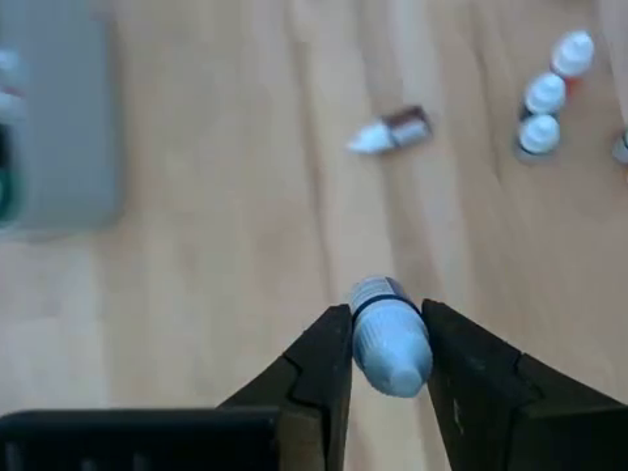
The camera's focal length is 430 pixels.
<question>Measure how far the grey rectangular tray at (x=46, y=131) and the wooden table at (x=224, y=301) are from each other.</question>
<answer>~15.6 cm.</answer>
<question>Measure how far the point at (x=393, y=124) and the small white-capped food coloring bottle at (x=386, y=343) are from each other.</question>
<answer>~18.8 cm.</answer>
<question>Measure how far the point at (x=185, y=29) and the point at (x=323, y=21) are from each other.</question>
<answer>~10.8 cm.</answer>
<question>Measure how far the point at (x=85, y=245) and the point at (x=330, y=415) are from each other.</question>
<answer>~33.3 cm.</answer>
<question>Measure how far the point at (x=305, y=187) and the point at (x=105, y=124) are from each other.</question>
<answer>~17.0 cm.</answer>
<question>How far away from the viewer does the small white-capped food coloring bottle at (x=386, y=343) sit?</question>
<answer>~8.3 cm.</answer>
